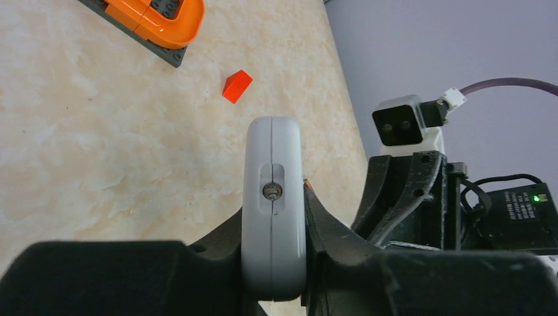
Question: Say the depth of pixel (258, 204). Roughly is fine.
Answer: about 3 in

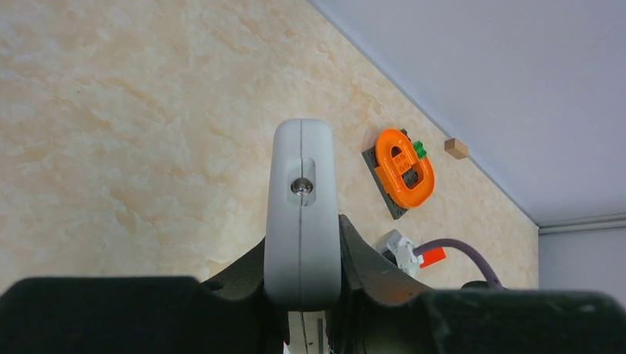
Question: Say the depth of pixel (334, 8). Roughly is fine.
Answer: about 23 in

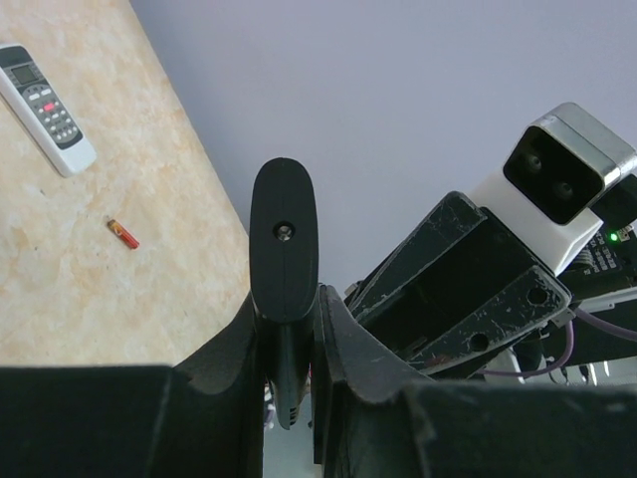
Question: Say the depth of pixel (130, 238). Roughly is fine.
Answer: about 19 in

